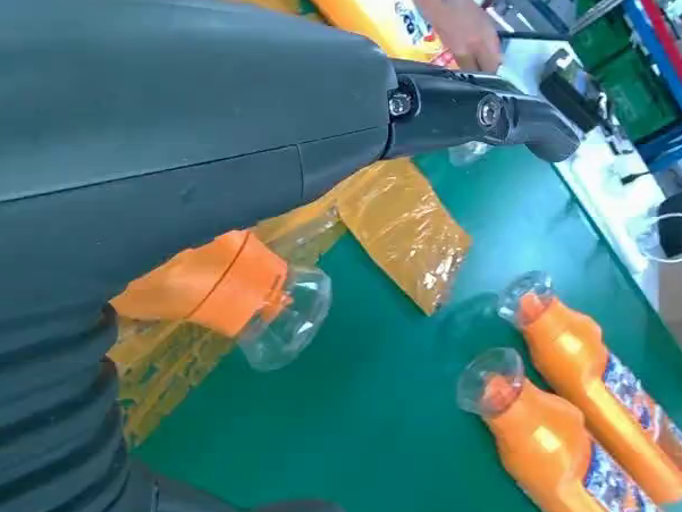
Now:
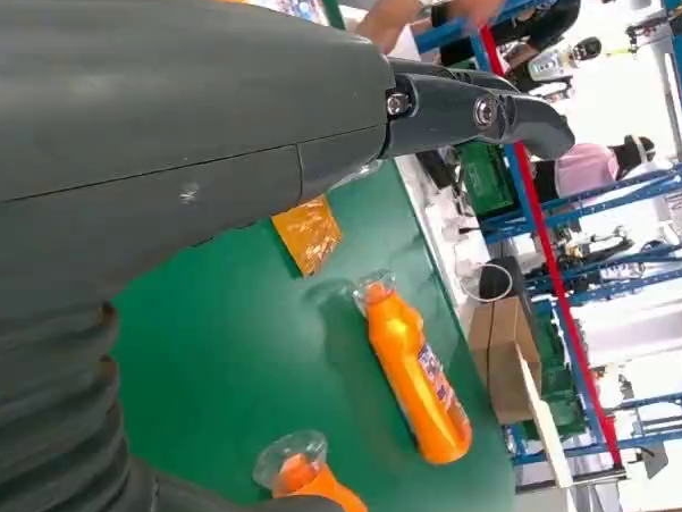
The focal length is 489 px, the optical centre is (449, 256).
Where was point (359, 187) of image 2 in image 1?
[484, 166]
